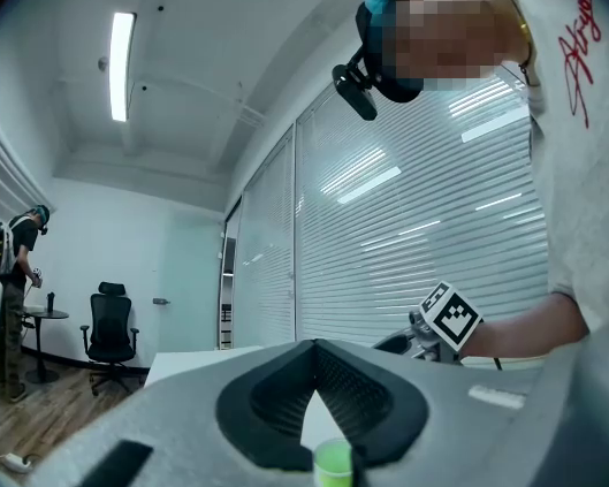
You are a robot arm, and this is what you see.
For point (431, 139) versus point (166, 351), closer to the camera is point (431, 139).
Point (275, 131) has a depth from the camera of 1.59 m.
Of point (169, 165) and point (275, 162), the one sitting further away is point (169, 165).
Point (275, 131) and point (431, 139) are 1.55 m apart.
When point (354, 264) and point (281, 284) are compared by distance to the camera, the closer is point (354, 264).
